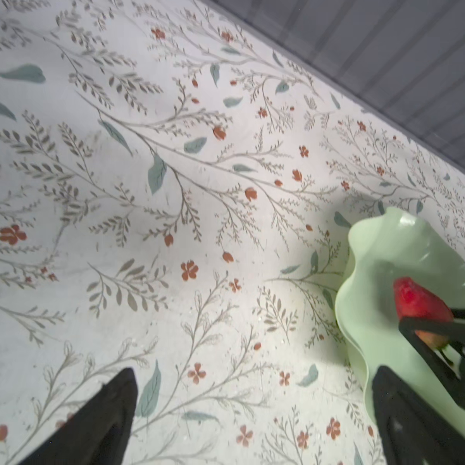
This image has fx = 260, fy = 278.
the mint-green scalloped bowl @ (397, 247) distance from fingertips (centimetres): 28
